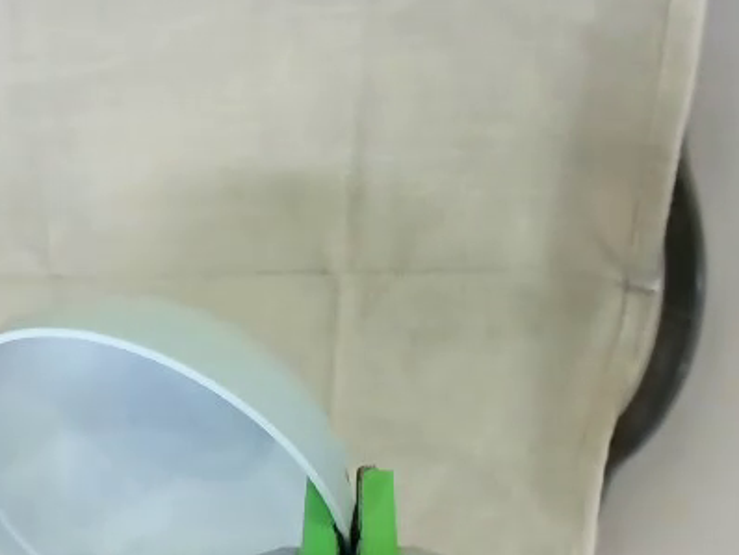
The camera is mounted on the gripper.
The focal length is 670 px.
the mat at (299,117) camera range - 206 mm
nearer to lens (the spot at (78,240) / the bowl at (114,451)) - The bowl at (114,451)
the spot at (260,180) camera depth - 215 mm
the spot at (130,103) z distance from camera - 209 mm
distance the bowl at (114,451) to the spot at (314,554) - 80 mm
